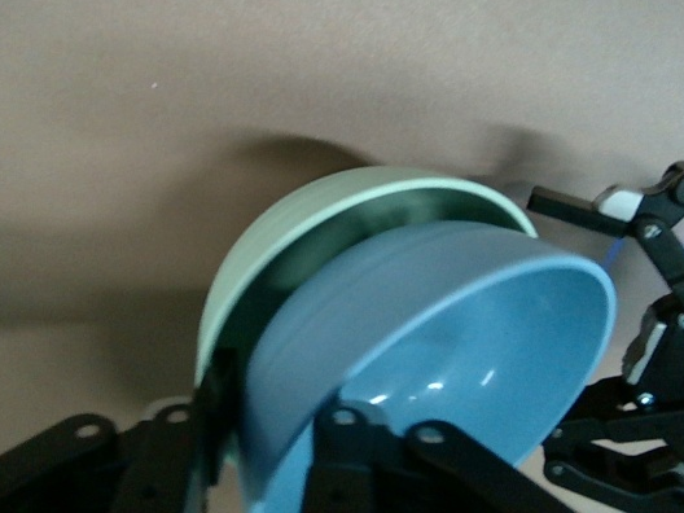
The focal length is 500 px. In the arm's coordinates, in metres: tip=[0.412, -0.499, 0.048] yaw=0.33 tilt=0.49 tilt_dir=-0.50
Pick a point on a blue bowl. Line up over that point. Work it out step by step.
Blue bowl: at (465, 324)
Spot straight below the gripper: (252, 347)
Offset right in the image ≈ 0.083 m
Offset up in the image ≈ -0.003 m
Image right, in the arm's axes = (cos(yaw), sin(yaw)) = (cos(0.33), sin(0.33)) = (0.946, 0.324)
Image up, in the arm's axes = (-sin(yaw), cos(yaw)) = (-0.324, 0.946)
Move = offset right × image right + offset up × image up = 0.083 × (0.946, 0.324) + (-0.003) × (-0.324, 0.946) = (0.079, 0.024) m
Goal = tip + move = (0.412, -0.499) + (0.079, 0.024) = (0.491, -0.475) m
Length of the move = √(0.079² + 0.024²) = 0.083 m
Lined up before moving (within 0.02 m)? 0.083 ≥ 0.02, so no
